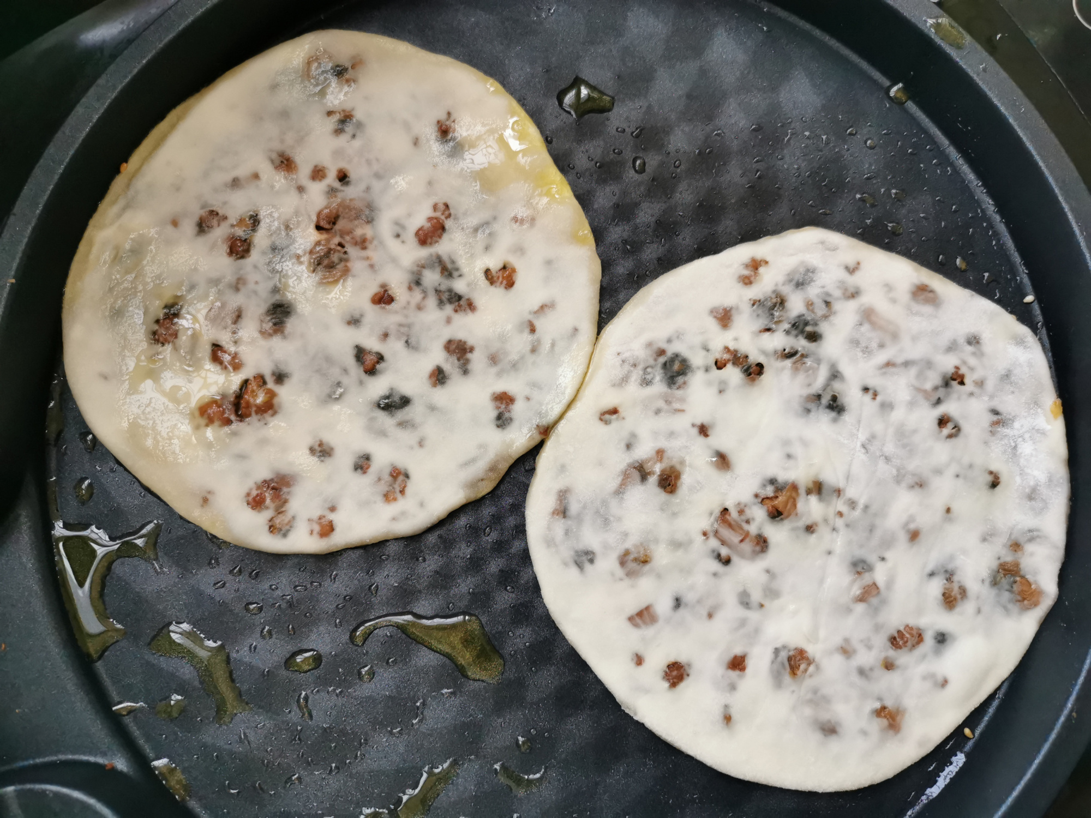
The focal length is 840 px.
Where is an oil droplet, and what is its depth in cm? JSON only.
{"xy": [445, 640], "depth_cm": 22.8}
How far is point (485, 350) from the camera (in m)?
0.23
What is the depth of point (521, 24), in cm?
23.8
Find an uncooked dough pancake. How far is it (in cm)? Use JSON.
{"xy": [802, 508], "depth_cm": 21.8}
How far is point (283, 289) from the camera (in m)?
0.22
